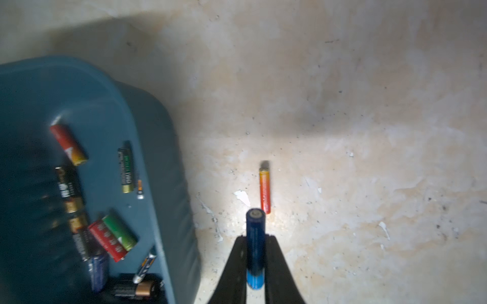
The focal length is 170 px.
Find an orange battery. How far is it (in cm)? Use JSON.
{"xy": [265, 190], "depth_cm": 16.3}
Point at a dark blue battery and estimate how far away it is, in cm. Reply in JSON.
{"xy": [255, 229], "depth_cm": 7.9}
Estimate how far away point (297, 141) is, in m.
0.164
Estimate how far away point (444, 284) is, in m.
0.172
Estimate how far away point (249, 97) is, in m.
0.162
